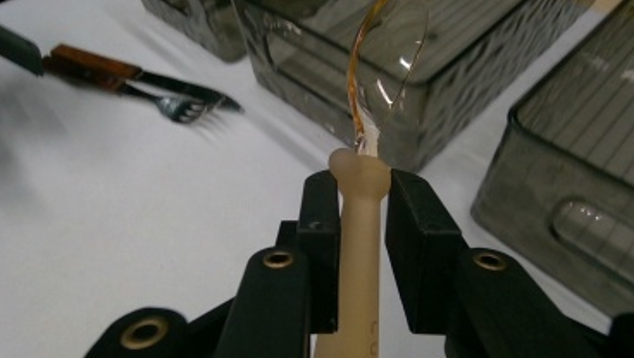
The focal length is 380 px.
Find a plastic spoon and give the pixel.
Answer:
[366, 224]

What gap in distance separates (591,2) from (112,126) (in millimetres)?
394

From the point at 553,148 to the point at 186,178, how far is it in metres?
0.206

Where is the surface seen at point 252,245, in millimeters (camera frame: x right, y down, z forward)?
(-36, 38, 214)

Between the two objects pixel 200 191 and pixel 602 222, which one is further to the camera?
pixel 200 191

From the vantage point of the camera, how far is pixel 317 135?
0.833 feet

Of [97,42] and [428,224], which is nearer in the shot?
[428,224]

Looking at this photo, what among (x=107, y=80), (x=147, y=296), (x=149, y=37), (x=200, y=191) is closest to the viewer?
(x=147, y=296)

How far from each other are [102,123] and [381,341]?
25.4cm

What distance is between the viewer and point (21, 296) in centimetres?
21.4

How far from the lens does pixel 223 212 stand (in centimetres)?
22.9

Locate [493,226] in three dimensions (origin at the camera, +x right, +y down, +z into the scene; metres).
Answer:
(0.093, 0.025, 0.194)

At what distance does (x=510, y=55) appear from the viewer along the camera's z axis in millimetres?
224

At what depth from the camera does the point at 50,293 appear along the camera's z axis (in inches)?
8.38

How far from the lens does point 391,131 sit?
201mm

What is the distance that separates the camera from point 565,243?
0.163 metres

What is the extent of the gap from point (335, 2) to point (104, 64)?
0.202 m

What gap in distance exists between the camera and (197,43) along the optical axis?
13.06 inches
